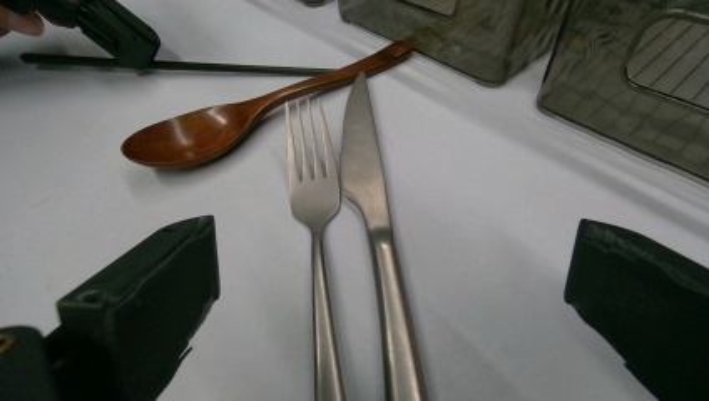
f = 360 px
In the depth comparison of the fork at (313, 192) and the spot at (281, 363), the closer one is the spot at (281, 363).
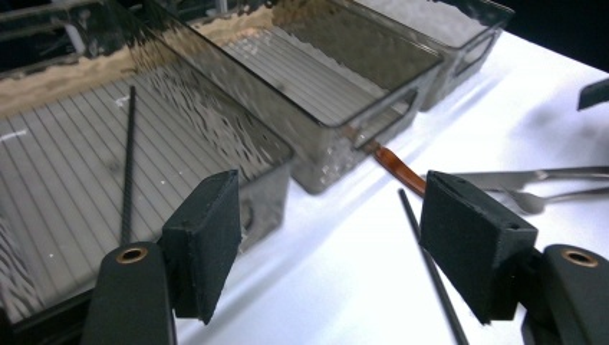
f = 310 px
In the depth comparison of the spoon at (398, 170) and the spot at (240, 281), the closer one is the spot at (240, 281).
